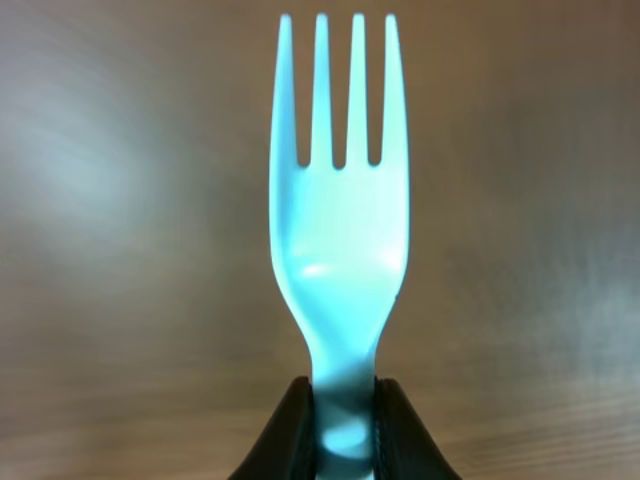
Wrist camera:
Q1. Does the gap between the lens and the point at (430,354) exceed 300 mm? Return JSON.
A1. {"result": false}

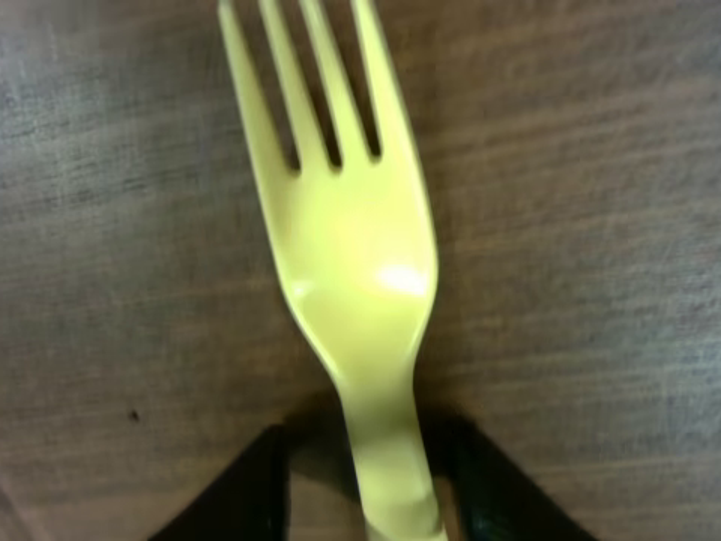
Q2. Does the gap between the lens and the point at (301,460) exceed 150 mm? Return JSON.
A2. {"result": false}

